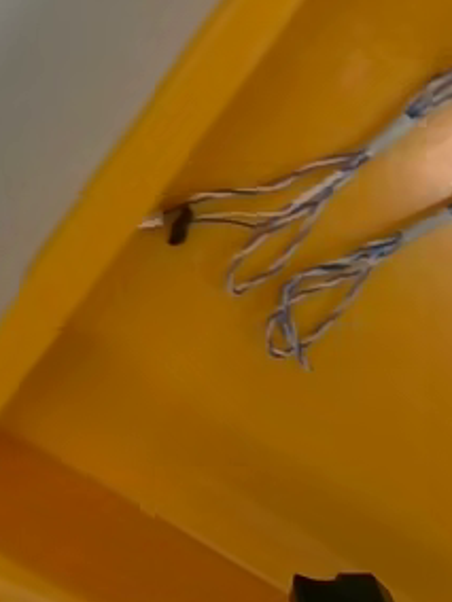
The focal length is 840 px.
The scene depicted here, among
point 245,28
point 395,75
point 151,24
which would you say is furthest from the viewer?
point 395,75

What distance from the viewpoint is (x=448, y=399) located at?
0.346 meters

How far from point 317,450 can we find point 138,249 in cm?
10.9

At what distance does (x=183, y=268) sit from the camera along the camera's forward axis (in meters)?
0.304

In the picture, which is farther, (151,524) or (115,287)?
(151,524)

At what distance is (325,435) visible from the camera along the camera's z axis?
13.42 inches

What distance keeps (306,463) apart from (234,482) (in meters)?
0.029

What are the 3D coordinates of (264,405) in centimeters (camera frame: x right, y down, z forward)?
(1.4, 3.9, 33.1)

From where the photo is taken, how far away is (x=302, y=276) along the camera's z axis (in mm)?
313

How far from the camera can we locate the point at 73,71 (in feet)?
0.894

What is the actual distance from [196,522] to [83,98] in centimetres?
17.3

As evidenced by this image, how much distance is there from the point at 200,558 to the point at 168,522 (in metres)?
0.018

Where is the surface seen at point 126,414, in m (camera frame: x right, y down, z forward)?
(-0.038, 0.042, 0.321)

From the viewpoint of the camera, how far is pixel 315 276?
314 mm

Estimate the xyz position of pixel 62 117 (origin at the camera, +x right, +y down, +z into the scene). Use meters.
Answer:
(-0.055, -0.062, 0.277)

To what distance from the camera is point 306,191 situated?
0.301 meters

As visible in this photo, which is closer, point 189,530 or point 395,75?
point 395,75

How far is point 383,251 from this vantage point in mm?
315

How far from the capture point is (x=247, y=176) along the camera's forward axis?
296 millimetres

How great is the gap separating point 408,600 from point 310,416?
10.0cm

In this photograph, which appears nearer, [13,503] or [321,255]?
[13,503]

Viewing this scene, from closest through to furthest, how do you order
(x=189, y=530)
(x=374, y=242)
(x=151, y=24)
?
(x=151, y=24)
(x=374, y=242)
(x=189, y=530)

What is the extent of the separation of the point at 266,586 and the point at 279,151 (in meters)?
0.178
